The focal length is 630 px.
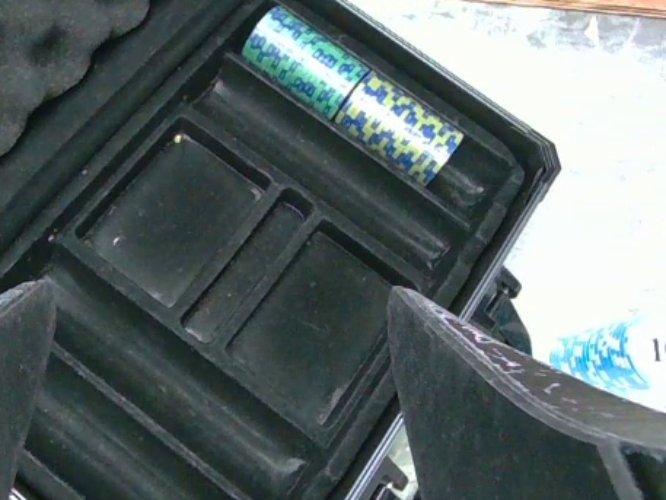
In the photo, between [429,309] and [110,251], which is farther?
[110,251]

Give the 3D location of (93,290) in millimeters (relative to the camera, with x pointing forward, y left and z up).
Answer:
(323, 128, -22)

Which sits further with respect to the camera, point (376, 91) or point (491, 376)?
point (376, 91)

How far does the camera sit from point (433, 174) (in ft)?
1.217

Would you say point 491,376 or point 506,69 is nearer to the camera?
point 491,376

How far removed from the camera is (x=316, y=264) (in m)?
0.368

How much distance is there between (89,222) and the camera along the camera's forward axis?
333 mm

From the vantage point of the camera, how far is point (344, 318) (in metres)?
0.363

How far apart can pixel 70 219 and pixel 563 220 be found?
30.7 cm

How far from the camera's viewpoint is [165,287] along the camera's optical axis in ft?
1.122

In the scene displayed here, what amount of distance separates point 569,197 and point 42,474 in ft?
1.165

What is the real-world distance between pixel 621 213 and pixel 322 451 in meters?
0.261

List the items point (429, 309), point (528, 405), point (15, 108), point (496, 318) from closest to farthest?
1. point (528, 405)
2. point (429, 309)
3. point (15, 108)
4. point (496, 318)

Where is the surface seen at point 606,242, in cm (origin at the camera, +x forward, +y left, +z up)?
(43.3, -17.4, 0.5)

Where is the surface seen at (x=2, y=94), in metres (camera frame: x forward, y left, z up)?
(0.283, 0.161, 0.076)

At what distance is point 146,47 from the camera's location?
0.322 m

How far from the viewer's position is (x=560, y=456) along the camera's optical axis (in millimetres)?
74

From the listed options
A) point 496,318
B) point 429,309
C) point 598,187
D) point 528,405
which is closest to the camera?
point 528,405

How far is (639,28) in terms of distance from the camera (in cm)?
49.8

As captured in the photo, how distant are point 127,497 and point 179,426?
41 mm

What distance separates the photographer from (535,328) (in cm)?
40.2

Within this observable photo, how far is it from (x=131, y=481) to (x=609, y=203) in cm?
34.5

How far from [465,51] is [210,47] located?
19.0cm
